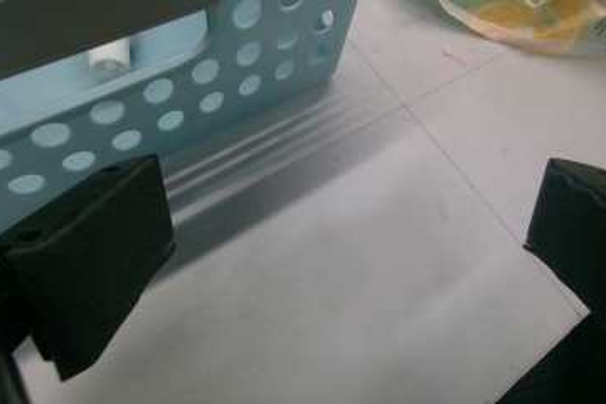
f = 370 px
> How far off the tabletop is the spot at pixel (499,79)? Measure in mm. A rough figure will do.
0 millimeters.
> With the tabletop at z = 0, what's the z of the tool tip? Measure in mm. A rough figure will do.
31 millimeters.
